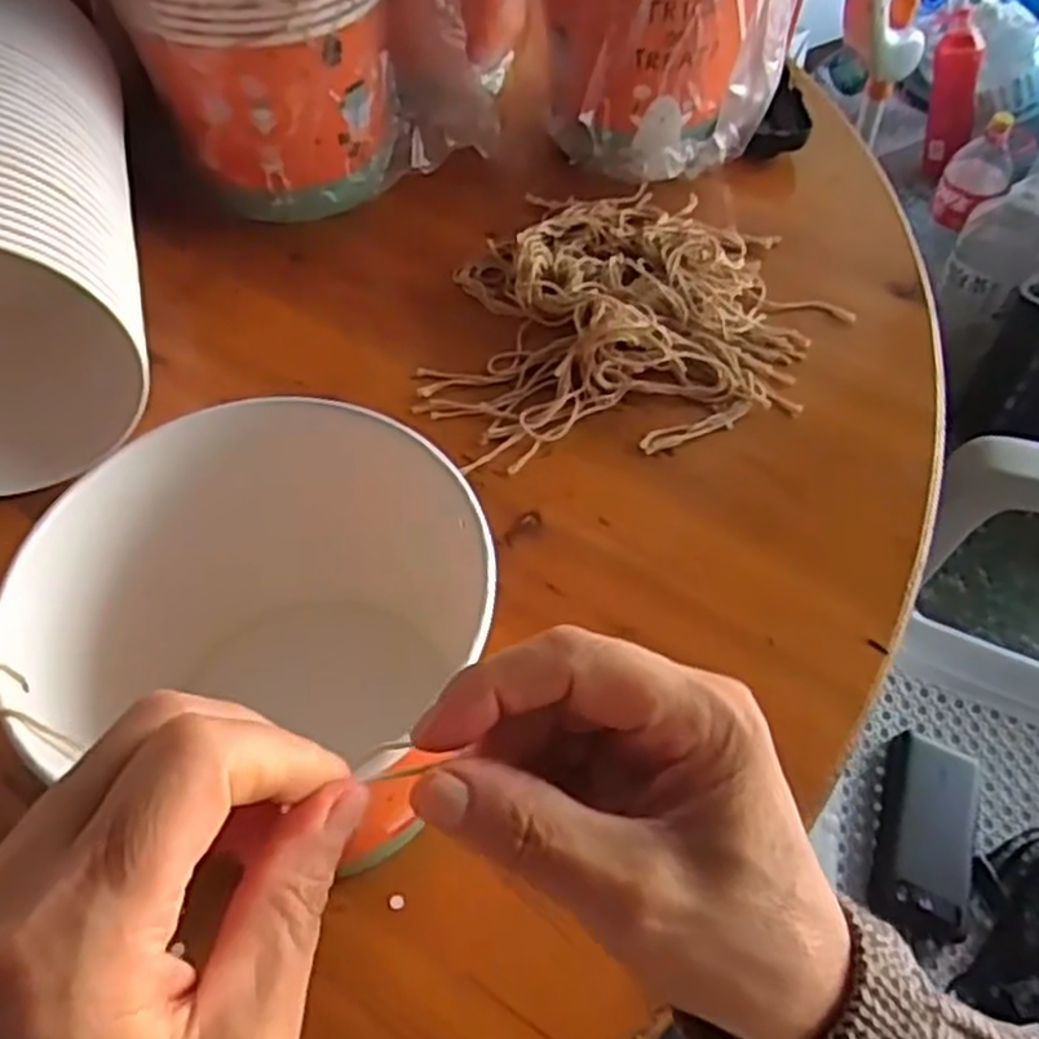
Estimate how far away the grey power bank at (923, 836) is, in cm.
74.1
